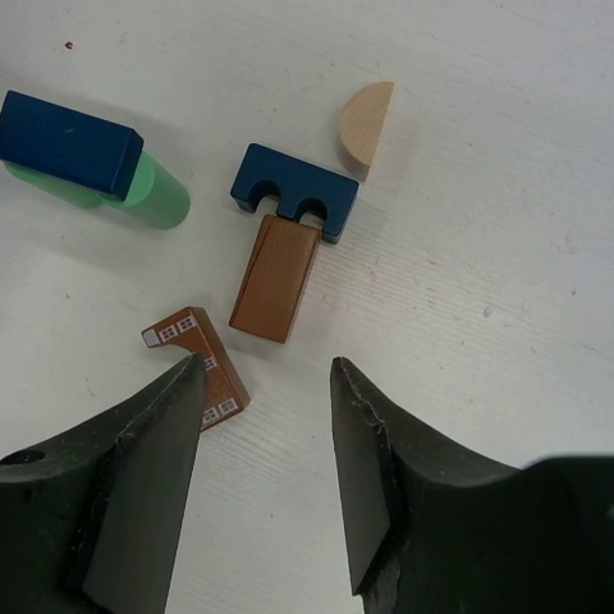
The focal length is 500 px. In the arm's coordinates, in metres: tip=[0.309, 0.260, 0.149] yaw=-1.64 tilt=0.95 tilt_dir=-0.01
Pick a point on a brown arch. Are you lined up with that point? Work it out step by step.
Brown arch: at (184, 337)
Spot straight below the gripper: (295, 358)
Offset right in the image ≈ -0.054 m
Offset up in the image ≈ 0.010 m
Image right, in the arm's axes = (cos(yaw), sin(yaw)) = (cos(-1.64), sin(-1.64)) = (-0.069, -0.998)
Image up, in the arm's axes = (-sin(yaw), cos(yaw)) = (0.998, -0.069)
Move = offset right · image right + offset up · image up = -0.054 · (-0.069, -0.998) + 0.010 · (0.998, -0.069) = (0.014, 0.053) m
Goal = tip + move = (0.309, 0.260) + (0.014, 0.053) = (0.323, 0.313) m
Length of the move = √(0.014² + 0.053²) = 0.055 m
Lined up (within 0.02 m)? 0.055 ≥ 0.02, so no
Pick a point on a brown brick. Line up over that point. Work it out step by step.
Brown brick: at (276, 278)
Spot straight below the gripper: (295, 358)
Offset right in the image ≈ -0.007 m
Offset up in the image ≈ 0.041 m
Image right, in the arm's axes = (cos(yaw), sin(yaw)) = (cos(-1.64), sin(-1.64)) = (-0.069, -0.998)
Image up, in the arm's axes = (-sin(yaw), cos(yaw)) = (0.998, -0.069)
Move = offset right · image right + offset up · image up = -0.007 · (-0.069, -0.998) + 0.041 · (0.998, -0.069) = (0.041, 0.004) m
Goal = tip + move = (0.309, 0.260) + (0.041, 0.004) = (0.350, 0.264) m
Length of the move = √(0.041² + 0.004²) = 0.041 m
Already lined up (within 0.02 m)? 0.041 ≥ 0.02, so no
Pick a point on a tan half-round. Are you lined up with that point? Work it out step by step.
Tan half-round: at (366, 127)
Spot straight below the gripper: (295, 358)
Offset right in the image ≈ 0.037 m
Offset up in the image ≈ 0.116 m
Image right, in the arm's axes = (cos(yaw), sin(yaw)) = (cos(-1.64), sin(-1.64)) = (-0.069, -0.998)
Image up, in the arm's axes = (-sin(yaw), cos(yaw)) = (0.998, -0.069)
Move = offset right · image right + offset up · image up = 0.037 · (-0.069, -0.998) + 0.116 · (0.998, -0.069) = (0.113, -0.045) m
Goal = tip + move = (0.309, 0.260) + (0.113, -0.045) = (0.422, 0.215) m
Length of the move = √(0.113² + (-0.045)²) = 0.122 m
Lined up (within 0.02 m)? 0.122 ≥ 0.02, so no
